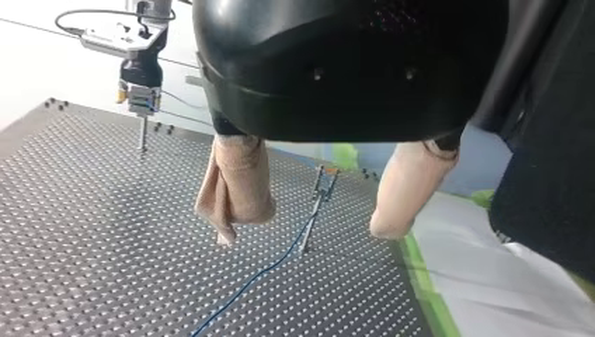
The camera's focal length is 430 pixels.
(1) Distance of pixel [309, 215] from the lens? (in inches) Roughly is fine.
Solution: 34 inches
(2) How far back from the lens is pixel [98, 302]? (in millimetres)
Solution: 541 millimetres
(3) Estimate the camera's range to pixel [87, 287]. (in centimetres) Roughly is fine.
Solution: 56 centimetres
